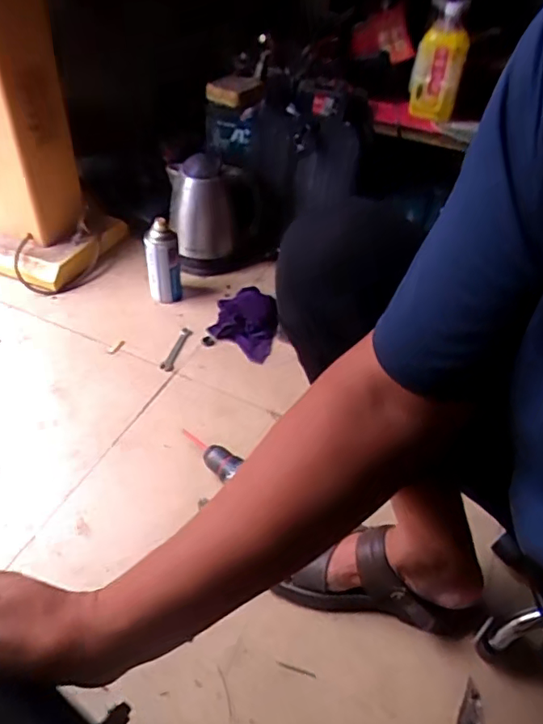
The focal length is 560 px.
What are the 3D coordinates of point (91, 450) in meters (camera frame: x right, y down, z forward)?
(-0.288, 0.142, 0.891)

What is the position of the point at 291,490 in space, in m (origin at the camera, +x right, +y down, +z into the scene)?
(0.013, 0.086, 0.370)

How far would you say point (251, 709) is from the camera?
65.0 cm

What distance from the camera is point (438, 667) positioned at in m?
0.694

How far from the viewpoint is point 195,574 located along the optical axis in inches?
13.99

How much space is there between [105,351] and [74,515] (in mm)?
346

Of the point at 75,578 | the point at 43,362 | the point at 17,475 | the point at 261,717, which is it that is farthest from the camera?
the point at 43,362

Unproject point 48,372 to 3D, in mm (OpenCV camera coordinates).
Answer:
(-404, 18, 1008)

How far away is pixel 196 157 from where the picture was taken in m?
1.185

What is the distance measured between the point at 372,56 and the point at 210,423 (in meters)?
1.087

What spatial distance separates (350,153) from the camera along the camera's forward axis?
3.982ft

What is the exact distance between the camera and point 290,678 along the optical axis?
67.7 cm

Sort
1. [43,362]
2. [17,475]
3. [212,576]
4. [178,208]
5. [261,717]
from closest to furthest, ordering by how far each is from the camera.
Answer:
[212,576]
[261,717]
[17,475]
[43,362]
[178,208]

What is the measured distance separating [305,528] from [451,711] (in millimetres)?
464

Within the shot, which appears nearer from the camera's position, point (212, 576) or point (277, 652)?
point (212, 576)

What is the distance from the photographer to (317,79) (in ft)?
4.199

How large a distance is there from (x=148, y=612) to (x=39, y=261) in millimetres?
1002

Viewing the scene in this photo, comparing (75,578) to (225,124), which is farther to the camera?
(225,124)

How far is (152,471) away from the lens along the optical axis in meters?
0.885

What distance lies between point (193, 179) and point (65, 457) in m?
0.624

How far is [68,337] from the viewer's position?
3.533 feet

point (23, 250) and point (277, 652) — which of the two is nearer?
point (277, 652)

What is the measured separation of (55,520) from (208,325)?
19.22 inches
